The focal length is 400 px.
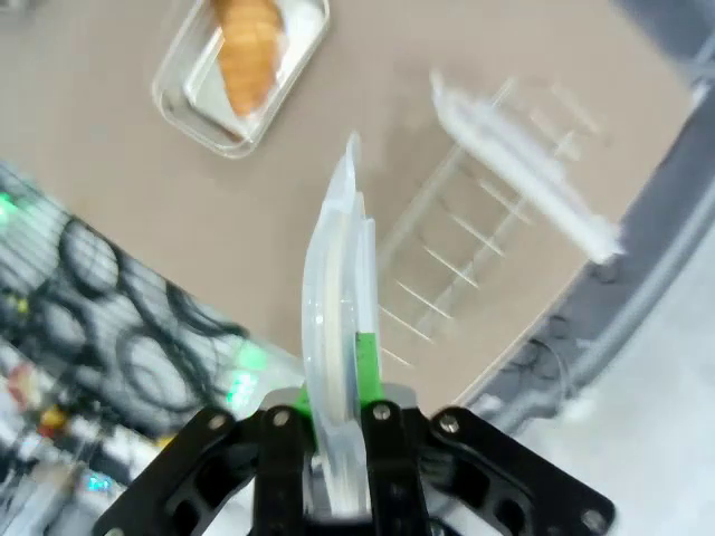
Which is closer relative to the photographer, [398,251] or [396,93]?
[396,93]

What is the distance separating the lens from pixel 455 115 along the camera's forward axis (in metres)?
0.271

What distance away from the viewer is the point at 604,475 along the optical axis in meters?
1.135

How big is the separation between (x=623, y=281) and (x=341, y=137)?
4.691 feet

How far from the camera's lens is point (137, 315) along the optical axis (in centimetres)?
71.9

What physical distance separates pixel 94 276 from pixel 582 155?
2.728 feet

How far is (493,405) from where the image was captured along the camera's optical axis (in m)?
1.641

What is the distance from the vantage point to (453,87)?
0.384m

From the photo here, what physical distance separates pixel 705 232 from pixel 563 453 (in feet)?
3.485

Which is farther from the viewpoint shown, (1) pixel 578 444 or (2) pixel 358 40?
(1) pixel 578 444

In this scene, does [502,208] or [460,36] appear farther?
[502,208]

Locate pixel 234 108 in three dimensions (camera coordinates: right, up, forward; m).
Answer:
(-0.130, 0.175, 0.389)

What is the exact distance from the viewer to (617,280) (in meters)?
1.361

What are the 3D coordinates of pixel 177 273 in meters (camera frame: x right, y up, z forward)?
(-0.241, 0.003, 0.508)

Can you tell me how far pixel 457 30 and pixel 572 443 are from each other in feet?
5.126

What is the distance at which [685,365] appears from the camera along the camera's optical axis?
3.447ft

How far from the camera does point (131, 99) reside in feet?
1.353

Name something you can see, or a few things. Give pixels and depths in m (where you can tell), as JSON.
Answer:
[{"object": "filled container", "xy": [240, 67], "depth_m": 0.358}, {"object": "lid", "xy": [333, 280]}]
